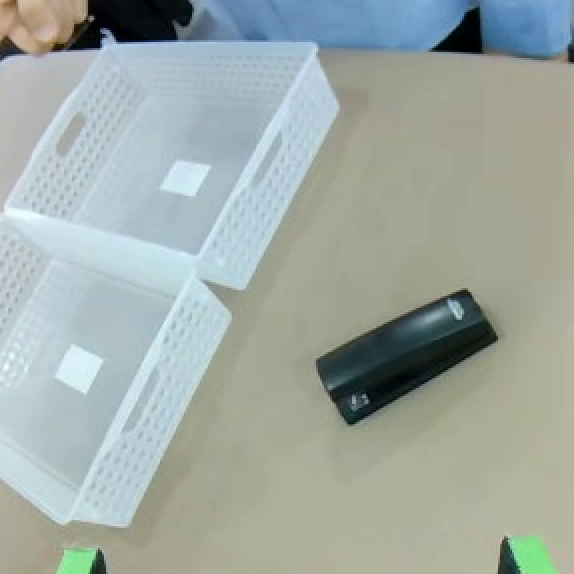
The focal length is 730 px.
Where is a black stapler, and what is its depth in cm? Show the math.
Location: (407, 355)
Edge pixels: (328, 395), (481, 308)
Span in pixels = sqrt((481 - 328)^2 + (395 - 308)^2) = 176 px
True span: about 11.3 cm
Distance from the camera = focal length * true span / span in pixels = 730 * 11.3 / 176 = 46.9 cm
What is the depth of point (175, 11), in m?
2.25
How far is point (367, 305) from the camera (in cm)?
53.2
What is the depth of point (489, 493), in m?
0.44
